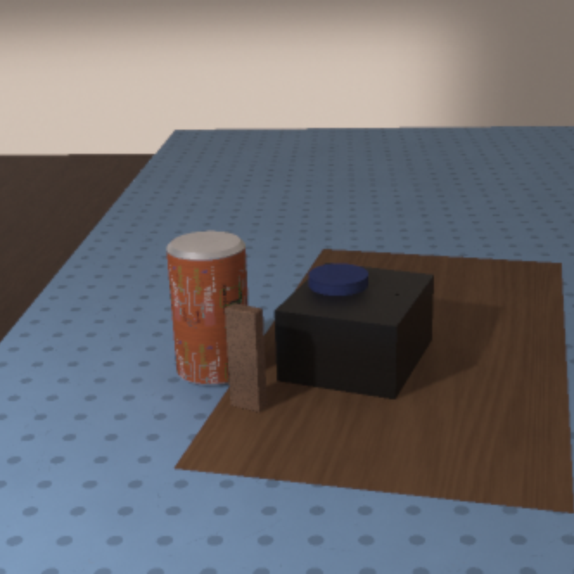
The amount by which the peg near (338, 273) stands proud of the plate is 1.1 centimeters.
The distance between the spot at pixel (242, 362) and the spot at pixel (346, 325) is 9.1 centimeters.
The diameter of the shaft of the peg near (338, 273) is 5.4 centimeters.
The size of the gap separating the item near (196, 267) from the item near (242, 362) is 2.6 centimeters.
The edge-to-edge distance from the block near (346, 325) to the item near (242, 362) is 4.4 centimeters.
